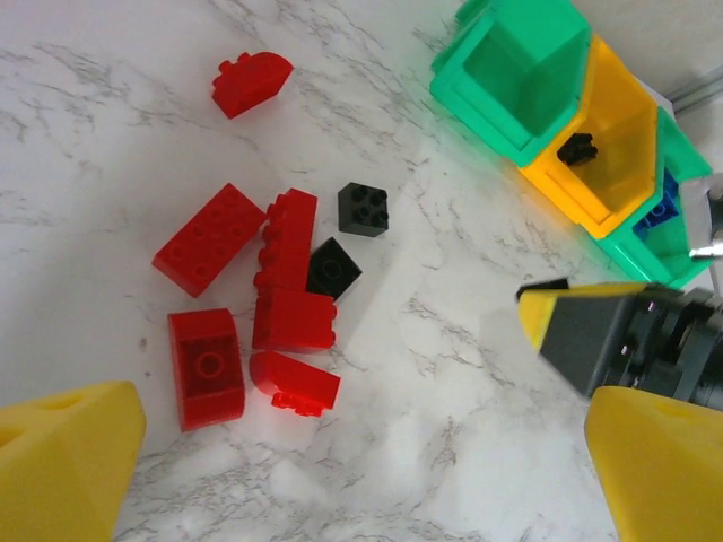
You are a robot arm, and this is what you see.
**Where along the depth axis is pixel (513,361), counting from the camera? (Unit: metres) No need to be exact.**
Depth: 0.38 m.

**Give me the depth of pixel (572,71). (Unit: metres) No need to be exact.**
I'd say 0.43 m.

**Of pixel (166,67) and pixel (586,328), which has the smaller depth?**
Closer: pixel (586,328)

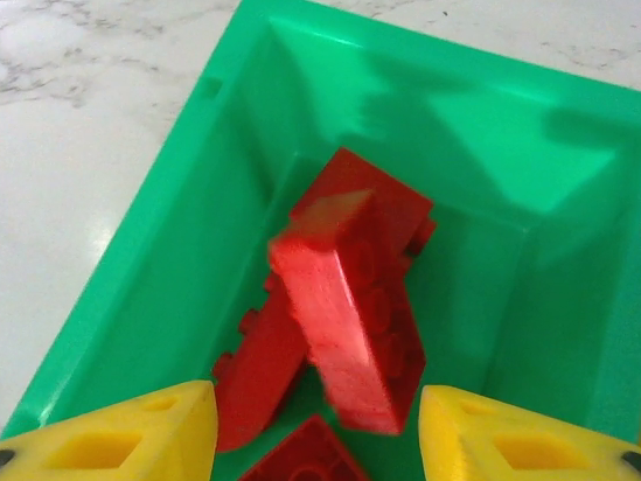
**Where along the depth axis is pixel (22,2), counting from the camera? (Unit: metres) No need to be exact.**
Depth: 0.23 m.

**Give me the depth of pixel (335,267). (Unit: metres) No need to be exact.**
I'd say 0.11 m.

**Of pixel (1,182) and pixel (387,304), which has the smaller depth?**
Closer: pixel (387,304)

